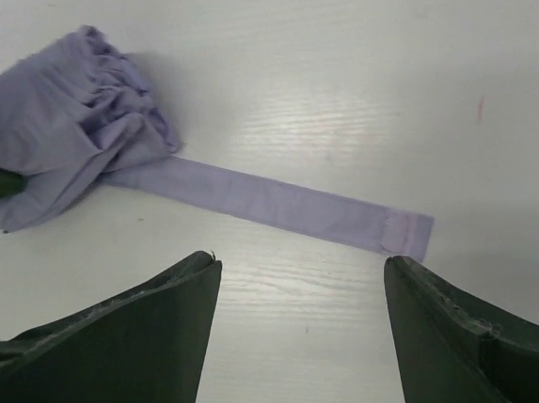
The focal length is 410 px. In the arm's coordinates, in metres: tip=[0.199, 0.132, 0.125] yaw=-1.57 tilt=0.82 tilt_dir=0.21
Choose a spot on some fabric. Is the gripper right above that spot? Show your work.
Fabric: at (62, 122)
Going straight down, the gripper lands at: (342, 227)
Error right in the picture ≈ -0.149 m
Error up in the picture ≈ 0.062 m
Picture right, in the arm's axes = (cos(yaw), sin(yaw)) = (cos(-1.57), sin(-1.57)) = (0.001, -1.000)
Picture up, in the arm's axes = (-sin(yaw), cos(yaw)) = (1.000, 0.001)
Move = error right × picture right + error up × picture up = -0.149 × (0.001, -1.000) + 0.062 × (1.000, 0.001) = (0.062, 0.149) m
New position = tip + move = (0.199, 0.132) + (0.062, 0.149) = (0.261, 0.281) m
Distance to move = √(0.062² + 0.149²) = 0.161 m
Lined up (within 0.02 m)? 0.161 ≥ 0.02, so no
